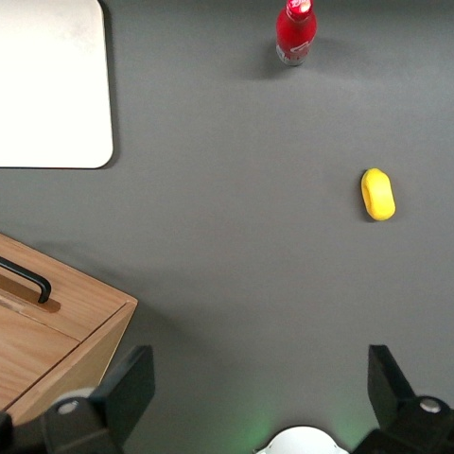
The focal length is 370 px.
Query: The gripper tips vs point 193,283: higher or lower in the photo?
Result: lower
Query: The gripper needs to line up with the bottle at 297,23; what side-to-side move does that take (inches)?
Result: right: 1.2 inches
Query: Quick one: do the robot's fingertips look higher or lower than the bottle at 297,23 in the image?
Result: lower
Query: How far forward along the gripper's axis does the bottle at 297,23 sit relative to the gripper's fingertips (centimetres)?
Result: 30.8 centimetres
